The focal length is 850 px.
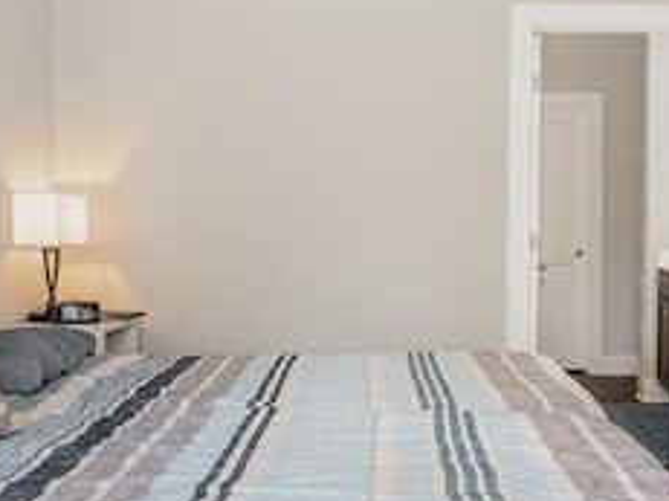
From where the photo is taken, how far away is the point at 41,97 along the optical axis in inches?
146

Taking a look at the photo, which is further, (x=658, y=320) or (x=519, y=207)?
(x=658, y=320)

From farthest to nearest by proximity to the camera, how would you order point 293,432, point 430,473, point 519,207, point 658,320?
point 658,320 → point 519,207 → point 293,432 → point 430,473

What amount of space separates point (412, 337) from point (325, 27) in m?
1.41

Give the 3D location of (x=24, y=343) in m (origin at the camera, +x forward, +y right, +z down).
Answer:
(2.59, -0.88, 0.27)

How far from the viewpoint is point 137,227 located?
383 cm

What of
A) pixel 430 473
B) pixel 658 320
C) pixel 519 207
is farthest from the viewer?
pixel 658 320

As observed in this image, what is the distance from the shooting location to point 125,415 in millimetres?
2159

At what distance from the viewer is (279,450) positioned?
183cm

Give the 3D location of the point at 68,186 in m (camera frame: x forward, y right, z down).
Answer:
(3.85, -1.14, -0.28)

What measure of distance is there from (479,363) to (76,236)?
5.55ft

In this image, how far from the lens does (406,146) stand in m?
3.71

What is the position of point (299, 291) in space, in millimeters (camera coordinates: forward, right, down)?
(3801, -135, 177)

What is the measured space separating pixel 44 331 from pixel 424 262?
163 cm

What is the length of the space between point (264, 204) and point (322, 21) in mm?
835

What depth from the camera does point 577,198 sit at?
6.13m

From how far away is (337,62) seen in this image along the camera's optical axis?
3.71m

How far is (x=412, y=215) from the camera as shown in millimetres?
3729

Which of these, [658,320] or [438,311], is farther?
[658,320]

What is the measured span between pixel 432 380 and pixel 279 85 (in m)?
1.75

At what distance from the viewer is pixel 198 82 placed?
12.4ft

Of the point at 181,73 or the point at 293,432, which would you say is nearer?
the point at 293,432

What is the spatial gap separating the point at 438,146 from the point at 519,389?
1.61 meters
